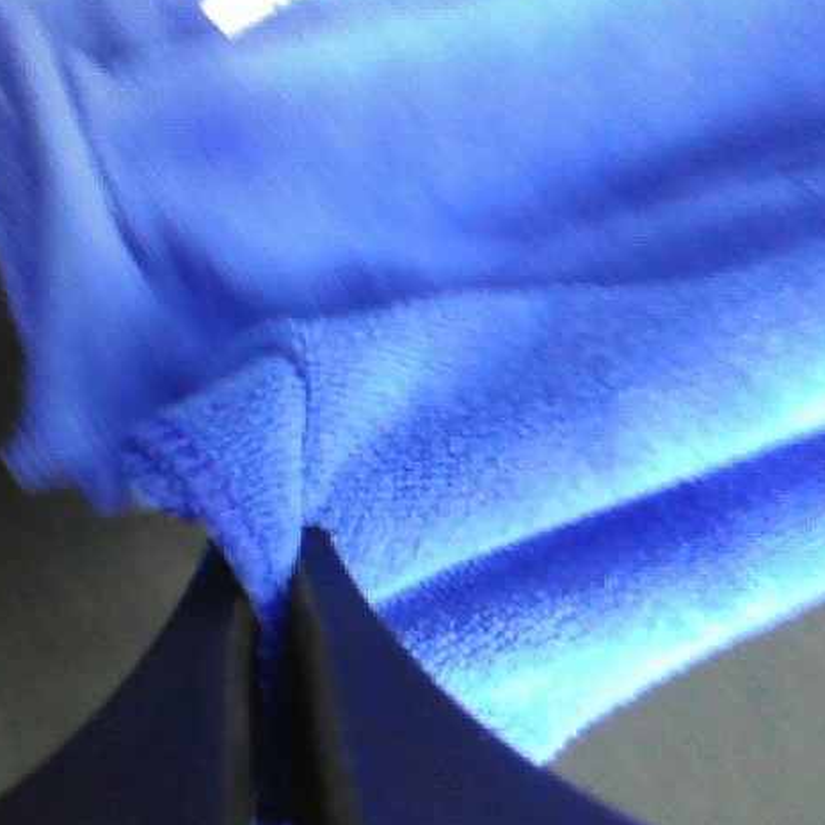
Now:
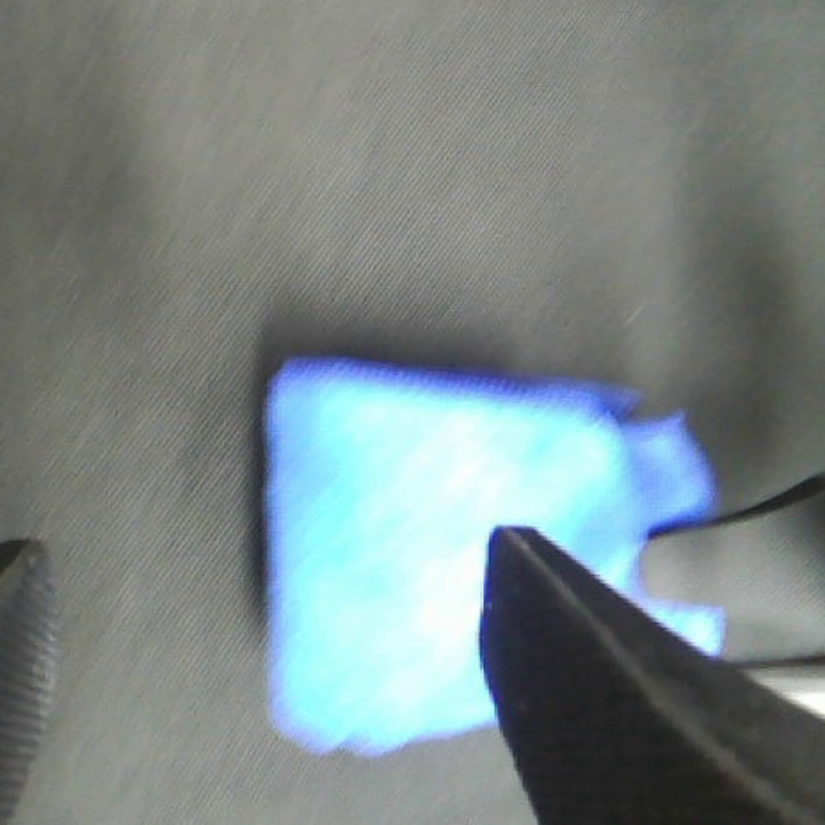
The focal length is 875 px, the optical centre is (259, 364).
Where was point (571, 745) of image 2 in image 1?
on the gripper
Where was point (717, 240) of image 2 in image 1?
out of view
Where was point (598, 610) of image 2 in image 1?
on the gripper
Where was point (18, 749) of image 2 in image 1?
on the gripper
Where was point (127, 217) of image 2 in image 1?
out of view
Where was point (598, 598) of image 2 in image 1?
on the gripper
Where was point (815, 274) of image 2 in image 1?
out of view
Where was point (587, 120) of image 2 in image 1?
out of view
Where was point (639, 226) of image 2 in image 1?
out of view
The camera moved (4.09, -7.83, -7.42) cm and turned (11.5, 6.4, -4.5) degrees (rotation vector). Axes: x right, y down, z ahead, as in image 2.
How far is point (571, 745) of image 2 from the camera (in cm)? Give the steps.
Match in image 1: it moves with the camera, so can't triangulate
Estimated depth ≈ 9.3 cm
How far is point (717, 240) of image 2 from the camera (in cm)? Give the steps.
Match in image 1: out of view, so can't triangulate
Estimated depth ≈ 34.2 cm
